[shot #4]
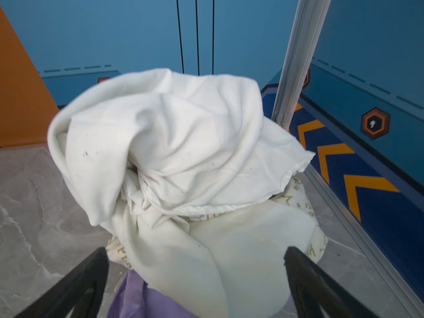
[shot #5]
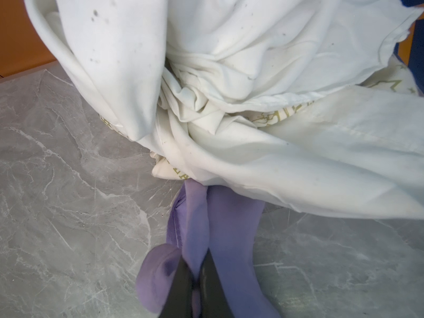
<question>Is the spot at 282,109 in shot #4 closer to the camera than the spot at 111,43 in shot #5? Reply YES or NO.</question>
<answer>NO</answer>
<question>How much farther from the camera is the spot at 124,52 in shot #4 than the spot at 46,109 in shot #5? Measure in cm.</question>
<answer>5.3 cm</answer>
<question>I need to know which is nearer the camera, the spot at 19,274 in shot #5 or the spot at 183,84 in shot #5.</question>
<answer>the spot at 183,84 in shot #5</answer>
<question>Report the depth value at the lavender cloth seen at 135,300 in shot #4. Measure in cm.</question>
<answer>18.4 cm</answer>
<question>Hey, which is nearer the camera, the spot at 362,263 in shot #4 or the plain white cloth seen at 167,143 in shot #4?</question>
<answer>the plain white cloth seen at 167,143 in shot #4</answer>
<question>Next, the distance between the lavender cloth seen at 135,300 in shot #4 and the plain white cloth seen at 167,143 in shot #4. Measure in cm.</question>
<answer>15.8 cm</answer>
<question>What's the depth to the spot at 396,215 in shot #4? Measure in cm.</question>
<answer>29.3 cm</answer>
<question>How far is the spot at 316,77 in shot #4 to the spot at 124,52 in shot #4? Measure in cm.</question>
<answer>42.5 cm</answer>
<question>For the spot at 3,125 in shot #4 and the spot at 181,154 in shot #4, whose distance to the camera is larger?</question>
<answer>the spot at 3,125 in shot #4</answer>
